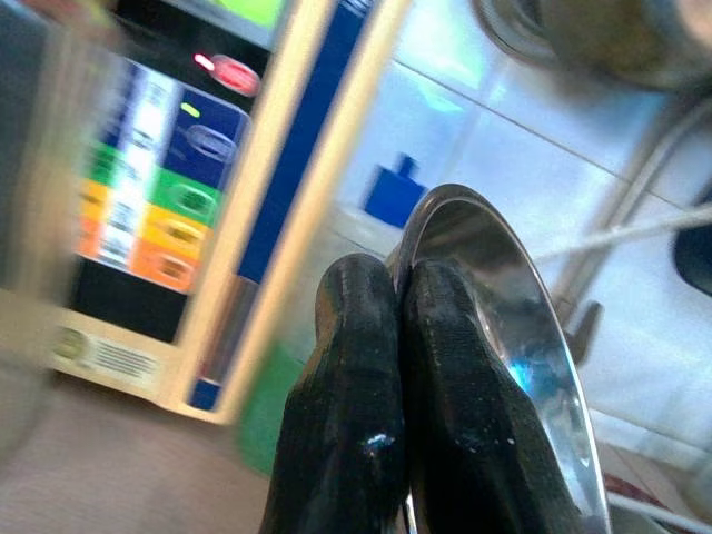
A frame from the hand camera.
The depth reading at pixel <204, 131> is 21 centimetres.
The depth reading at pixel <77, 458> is 23 centimetres.
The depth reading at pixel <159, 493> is 23 centimetres.
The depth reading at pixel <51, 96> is 16 centimetres.
